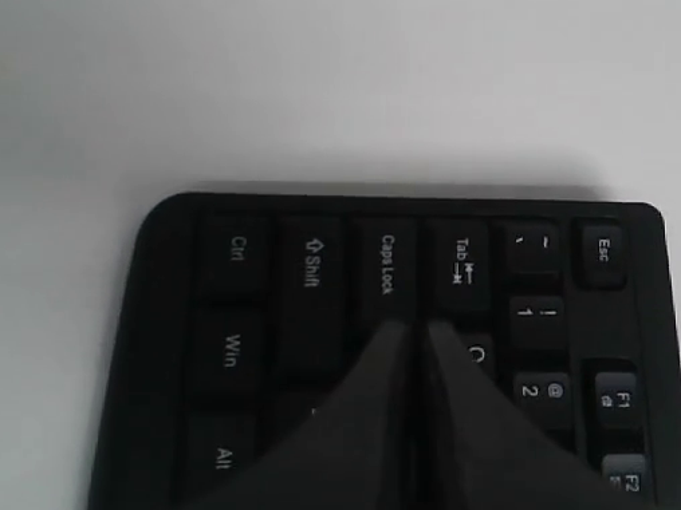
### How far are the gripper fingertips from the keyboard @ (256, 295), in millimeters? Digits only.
58

